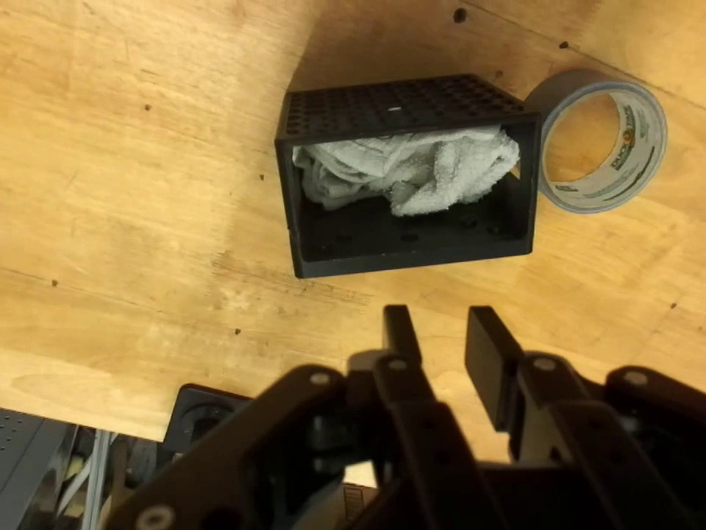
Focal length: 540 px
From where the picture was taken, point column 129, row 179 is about 41.0 cm away.
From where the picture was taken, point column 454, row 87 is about 34.8 cm away.
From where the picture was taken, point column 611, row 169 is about 41.1 cm away.
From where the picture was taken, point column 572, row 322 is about 49.7 cm away.
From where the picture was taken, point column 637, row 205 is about 44.5 cm away.
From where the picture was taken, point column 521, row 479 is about 9.3 cm away.
